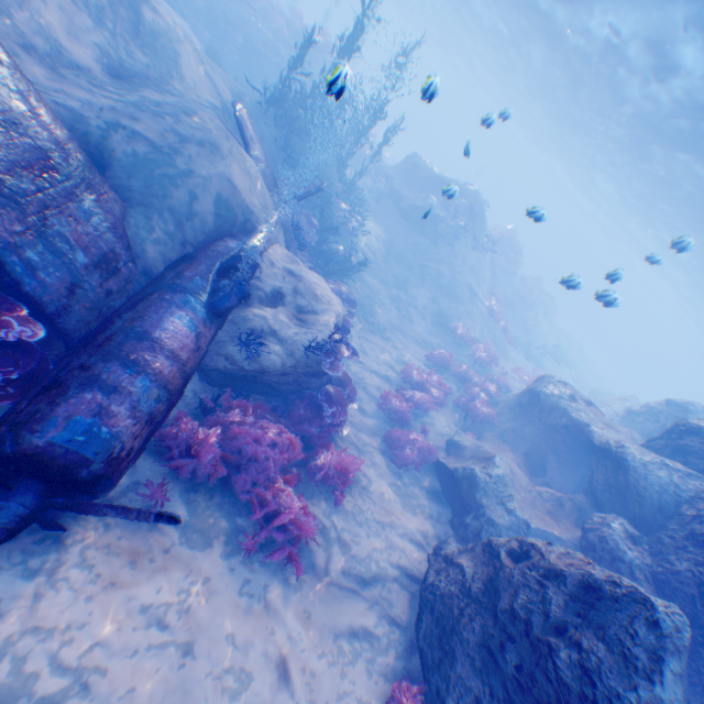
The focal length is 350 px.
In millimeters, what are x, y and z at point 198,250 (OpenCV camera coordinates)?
(-3142, -2083, 7207)

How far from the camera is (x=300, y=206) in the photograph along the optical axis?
46.8 feet

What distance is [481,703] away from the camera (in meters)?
4.86

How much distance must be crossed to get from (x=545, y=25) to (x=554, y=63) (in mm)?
3399

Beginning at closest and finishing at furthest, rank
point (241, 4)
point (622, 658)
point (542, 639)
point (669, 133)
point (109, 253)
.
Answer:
1. point (622, 658)
2. point (542, 639)
3. point (109, 253)
4. point (669, 133)
5. point (241, 4)

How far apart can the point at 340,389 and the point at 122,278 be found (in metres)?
5.53

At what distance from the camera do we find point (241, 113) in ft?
30.1

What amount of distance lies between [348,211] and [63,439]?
15.1 metres

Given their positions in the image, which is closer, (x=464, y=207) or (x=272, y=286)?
(x=272, y=286)

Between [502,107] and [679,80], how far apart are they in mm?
36994

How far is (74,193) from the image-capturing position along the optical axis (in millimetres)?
5285

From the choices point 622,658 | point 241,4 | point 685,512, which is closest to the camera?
point 622,658

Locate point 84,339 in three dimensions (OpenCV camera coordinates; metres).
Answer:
(-3.82, -0.18, 5.02)

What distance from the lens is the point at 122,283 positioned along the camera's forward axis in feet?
19.5

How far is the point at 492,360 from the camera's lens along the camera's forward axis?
18.3 m

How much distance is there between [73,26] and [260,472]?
9918mm

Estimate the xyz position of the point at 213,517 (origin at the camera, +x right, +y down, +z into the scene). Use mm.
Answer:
(-2252, 2701, 5742)

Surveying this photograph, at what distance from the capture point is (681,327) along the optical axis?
64.2 m

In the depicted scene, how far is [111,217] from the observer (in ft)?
19.4

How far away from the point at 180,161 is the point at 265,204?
238cm

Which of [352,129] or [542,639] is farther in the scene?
[352,129]

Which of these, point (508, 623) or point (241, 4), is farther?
point (241, 4)

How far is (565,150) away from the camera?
36.1 meters
